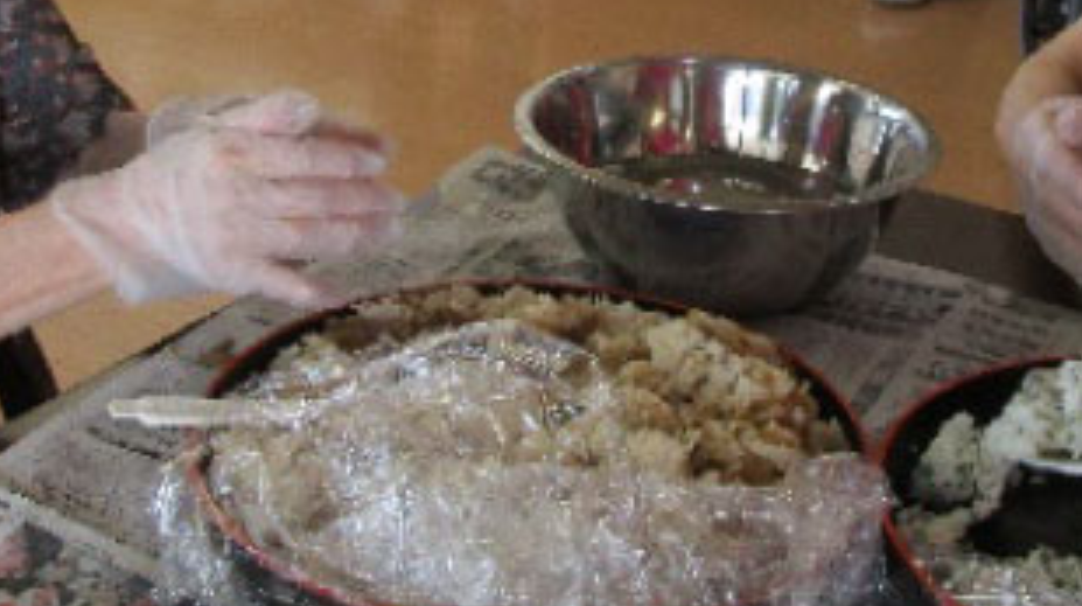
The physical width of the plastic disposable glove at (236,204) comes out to 95 millimeters.
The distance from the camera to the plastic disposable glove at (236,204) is 1197 millimeters.
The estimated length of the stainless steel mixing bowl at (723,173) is 270 millimeters.
